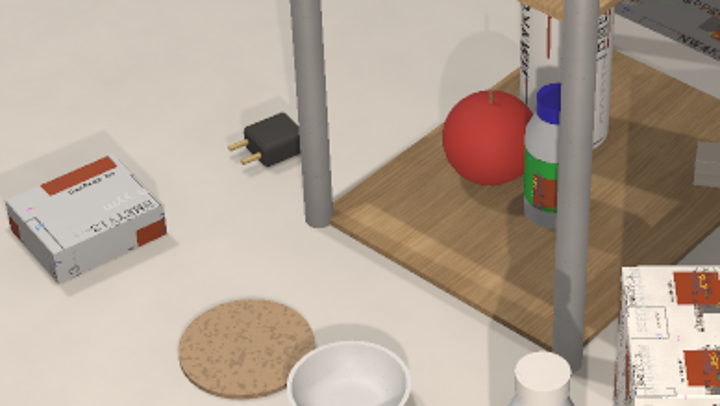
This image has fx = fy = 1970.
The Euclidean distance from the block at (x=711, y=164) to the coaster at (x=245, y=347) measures 1 ft.
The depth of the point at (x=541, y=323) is 4 ft.
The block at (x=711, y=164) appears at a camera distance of 5 ft.
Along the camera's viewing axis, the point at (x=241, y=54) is 5 ft out.
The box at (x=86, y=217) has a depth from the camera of 4 ft.
